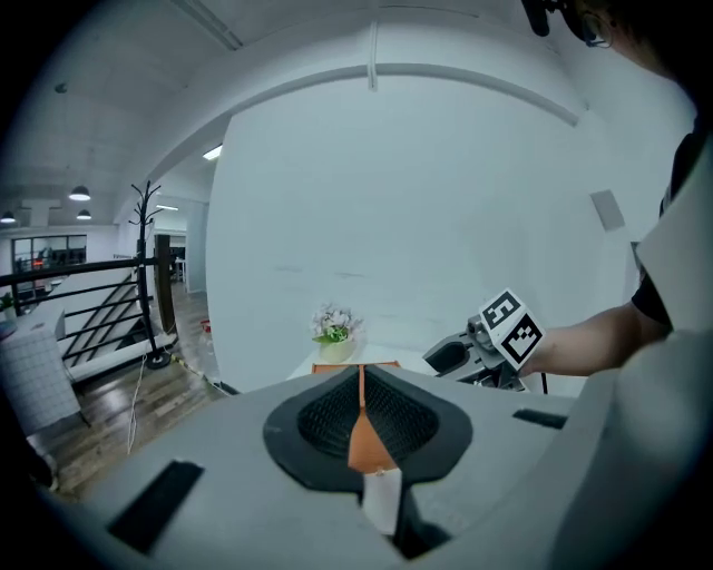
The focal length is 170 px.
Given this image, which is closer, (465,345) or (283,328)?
(465,345)

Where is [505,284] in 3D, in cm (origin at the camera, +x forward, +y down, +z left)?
(57.4, 0.4, -61.8)

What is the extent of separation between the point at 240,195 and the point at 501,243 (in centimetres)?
135.6

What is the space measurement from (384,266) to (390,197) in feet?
0.94

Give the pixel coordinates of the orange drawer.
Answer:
(360,366)

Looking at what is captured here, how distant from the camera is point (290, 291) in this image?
2.590 ft

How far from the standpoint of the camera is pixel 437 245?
0.62 meters

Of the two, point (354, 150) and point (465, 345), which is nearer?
point (465, 345)

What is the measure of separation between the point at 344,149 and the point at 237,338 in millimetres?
1247

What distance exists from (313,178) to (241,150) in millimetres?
651

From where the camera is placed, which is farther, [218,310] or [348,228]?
[218,310]

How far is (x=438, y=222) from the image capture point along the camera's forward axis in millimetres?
608

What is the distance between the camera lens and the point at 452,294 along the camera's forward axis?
0.63 metres

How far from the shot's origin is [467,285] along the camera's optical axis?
61.3cm

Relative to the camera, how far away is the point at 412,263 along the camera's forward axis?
651 millimetres

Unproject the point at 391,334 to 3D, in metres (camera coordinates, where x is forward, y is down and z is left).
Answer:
(0.706, 0.223, -0.146)

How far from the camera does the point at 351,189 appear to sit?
2.187 ft

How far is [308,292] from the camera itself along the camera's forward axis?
0.77 metres
